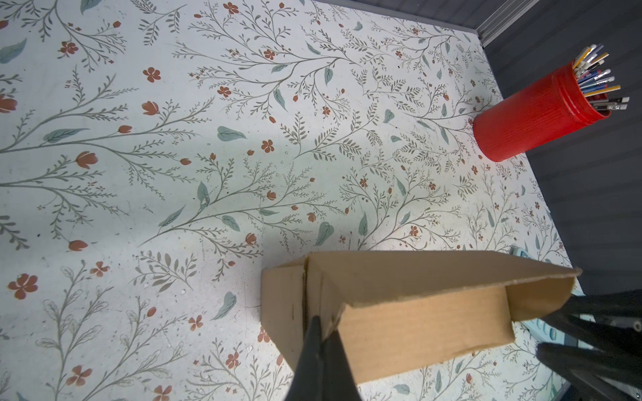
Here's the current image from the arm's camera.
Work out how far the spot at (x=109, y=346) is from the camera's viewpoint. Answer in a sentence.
Relative to the camera, the spot at (x=109, y=346) sits at a depth of 18.8 centimetres.
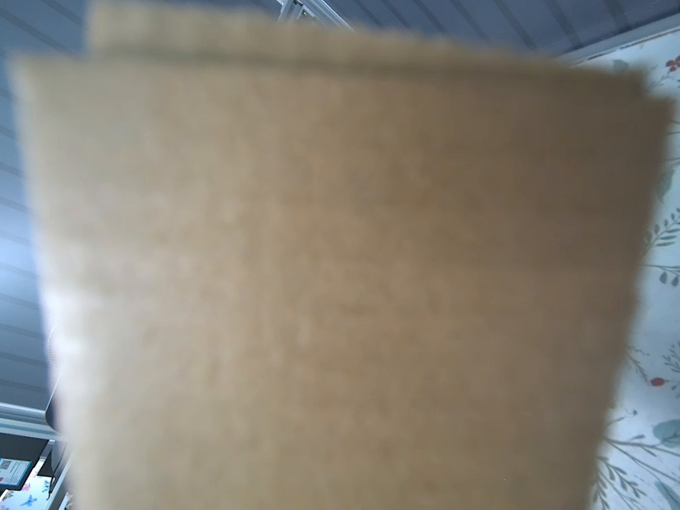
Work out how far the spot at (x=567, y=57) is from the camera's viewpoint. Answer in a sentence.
Relative to the camera, the spot at (x=567, y=57) sits at a depth of 43.0 centimetres.
